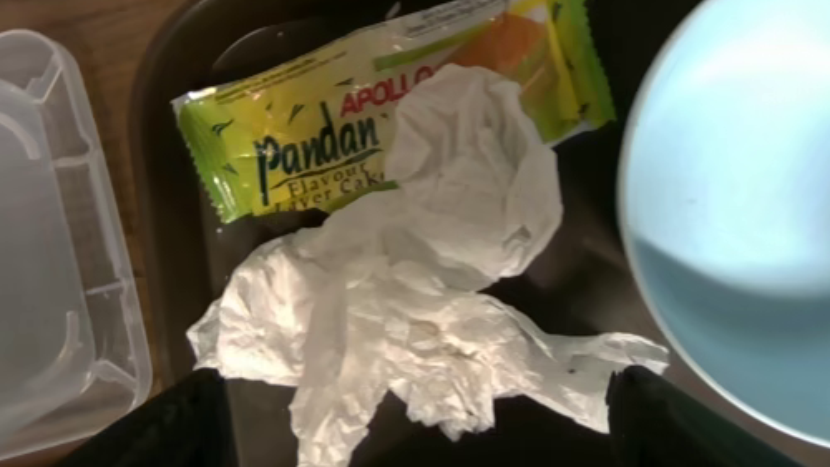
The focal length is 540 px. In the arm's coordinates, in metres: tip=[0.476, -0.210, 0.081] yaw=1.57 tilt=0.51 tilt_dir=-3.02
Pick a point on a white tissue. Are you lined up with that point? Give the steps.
White tissue: at (351, 318)
Going straight down, the gripper lands at: (425, 340)
Error right in the image ≈ -0.020 m
Error up in the image ≈ 0.006 m
Image right, in the arm's axes = (cos(yaw), sin(yaw)) = (cos(1.57), sin(1.57)) = (0.001, 1.000)
Image up, in the arm's axes = (-sin(yaw), cos(yaw)) = (-1.000, 0.001)
Move = error right × image right + error up × image up = -0.020 × (0.001, 1.000) + 0.006 × (-1.000, 0.001) = (-0.006, -0.020) m
New position = tip + move = (0.476, -0.210) + (-0.006, -0.020) = (0.470, -0.230) m
Distance to move = √((-0.006)² + (-0.020)²) = 0.021 m
Lined up (within 0.02 m)? 0.021 ≥ 0.02, so no
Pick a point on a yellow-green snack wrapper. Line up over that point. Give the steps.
Yellow-green snack wrapper: at (288, 130)
Going straight down, the gripper lands at: (425, 340)
Error right in the image ≈ -0.044 m
Error up in the image ≈ 0.061 m
Image right, in the arm's axes = (cos(yaw), sin(yaw)) = (cos(1.57), sin(1.57)) = (0.001, 1.000)
Image up, in the arm's axes = (-sin(yaw), cos(yaw)) = (-1.000, 0.001)
Move = error right × image right + error up × image up = -0.044 × (0.001, 1.000) + 0.061 × (-1.000, 0.001) = (-0.061, -0.044) m
New position = tip + move = (0.476, -0.210) + (-0.061, -0.044) = (0.415, -0.254) m
Distance to move = √((-0.061)² + (-0.044)²) = 0.075 m
Lined up to begin with (within 0.02 m)? 0.075 ≥ 0.02, so no
